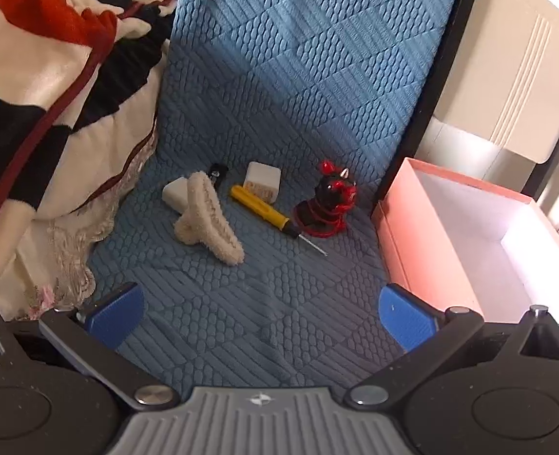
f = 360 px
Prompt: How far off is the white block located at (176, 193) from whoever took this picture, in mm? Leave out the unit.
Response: 447

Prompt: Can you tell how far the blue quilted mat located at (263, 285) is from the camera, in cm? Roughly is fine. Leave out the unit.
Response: 41

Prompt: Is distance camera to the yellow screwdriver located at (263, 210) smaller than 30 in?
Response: yes

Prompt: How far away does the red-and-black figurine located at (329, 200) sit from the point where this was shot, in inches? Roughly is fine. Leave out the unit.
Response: 19

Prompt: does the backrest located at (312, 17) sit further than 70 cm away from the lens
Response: no

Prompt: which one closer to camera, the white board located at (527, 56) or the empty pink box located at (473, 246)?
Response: white board

